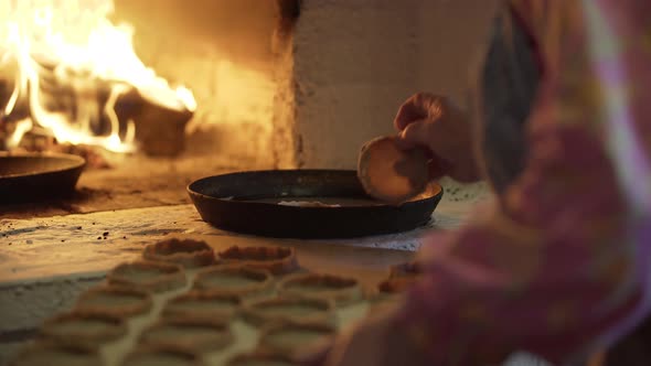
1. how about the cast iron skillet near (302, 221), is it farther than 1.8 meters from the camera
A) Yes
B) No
B
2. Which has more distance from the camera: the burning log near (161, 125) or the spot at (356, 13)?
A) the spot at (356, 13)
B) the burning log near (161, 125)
B
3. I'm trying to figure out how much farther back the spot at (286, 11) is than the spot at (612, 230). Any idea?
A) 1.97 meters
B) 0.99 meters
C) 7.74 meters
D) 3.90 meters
B
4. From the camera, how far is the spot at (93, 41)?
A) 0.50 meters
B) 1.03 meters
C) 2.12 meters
C
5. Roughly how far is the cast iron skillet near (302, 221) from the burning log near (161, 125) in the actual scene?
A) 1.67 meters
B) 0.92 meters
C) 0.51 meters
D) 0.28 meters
B
